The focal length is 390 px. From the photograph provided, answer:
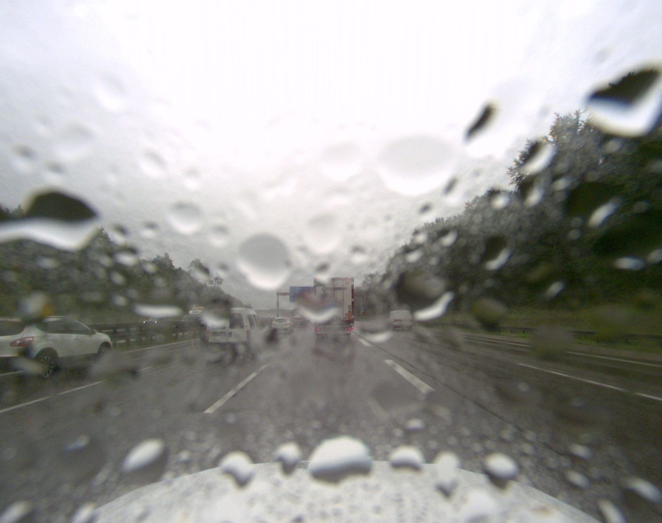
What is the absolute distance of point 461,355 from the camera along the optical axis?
14004 millimetres

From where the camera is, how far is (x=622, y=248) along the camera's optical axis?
28464 mm

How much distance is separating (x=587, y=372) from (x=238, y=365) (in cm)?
1093

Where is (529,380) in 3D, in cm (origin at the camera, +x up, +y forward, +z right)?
(-266, 860, 447)

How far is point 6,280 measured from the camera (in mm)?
55295

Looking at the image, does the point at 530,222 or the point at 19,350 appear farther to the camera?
the point at 530,222

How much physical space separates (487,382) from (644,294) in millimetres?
24995

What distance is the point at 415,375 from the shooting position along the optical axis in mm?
9256

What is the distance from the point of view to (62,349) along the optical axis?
10197mm

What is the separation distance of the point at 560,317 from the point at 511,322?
19.6 feet

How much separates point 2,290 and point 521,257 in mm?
70549

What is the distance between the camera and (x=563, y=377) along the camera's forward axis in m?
9.08

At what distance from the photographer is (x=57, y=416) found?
31.6 feet

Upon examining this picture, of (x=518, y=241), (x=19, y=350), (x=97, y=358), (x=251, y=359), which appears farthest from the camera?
(x=518, y=241)

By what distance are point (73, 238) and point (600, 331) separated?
85161 millimetres

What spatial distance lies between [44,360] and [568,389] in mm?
12092

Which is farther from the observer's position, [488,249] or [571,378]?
[488,249]

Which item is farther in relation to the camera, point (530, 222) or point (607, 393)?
point (530, 222)

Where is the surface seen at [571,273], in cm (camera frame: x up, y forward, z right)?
(-149, 4445, 2686)

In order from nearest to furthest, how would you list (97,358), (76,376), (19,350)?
(19,350) → (76,376) → (97,358)

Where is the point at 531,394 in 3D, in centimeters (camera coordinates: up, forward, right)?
(-247, 709, 374)

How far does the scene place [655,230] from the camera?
25945 mm

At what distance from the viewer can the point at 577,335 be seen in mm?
23092
